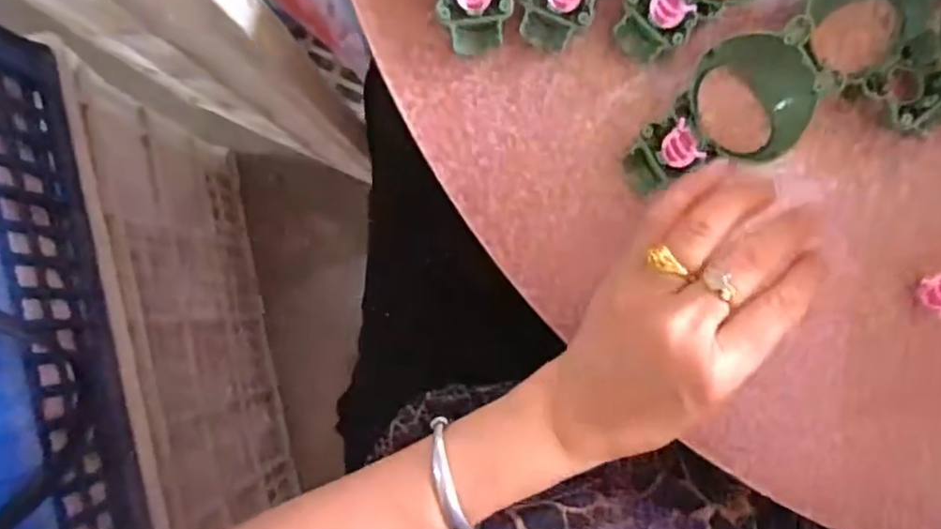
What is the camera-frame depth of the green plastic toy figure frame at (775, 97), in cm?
31.5
